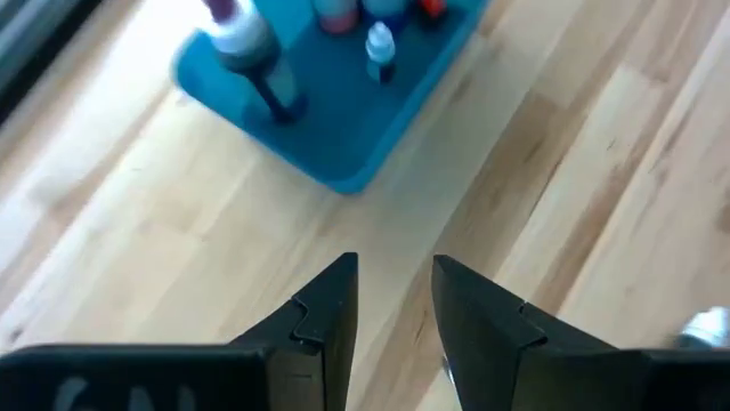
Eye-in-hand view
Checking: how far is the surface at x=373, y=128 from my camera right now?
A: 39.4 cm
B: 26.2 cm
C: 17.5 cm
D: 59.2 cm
B
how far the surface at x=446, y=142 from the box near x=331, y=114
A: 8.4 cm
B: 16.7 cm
A
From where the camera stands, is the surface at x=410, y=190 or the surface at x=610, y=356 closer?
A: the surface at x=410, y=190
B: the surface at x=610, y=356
B
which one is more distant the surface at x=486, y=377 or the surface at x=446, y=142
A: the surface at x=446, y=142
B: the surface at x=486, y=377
A
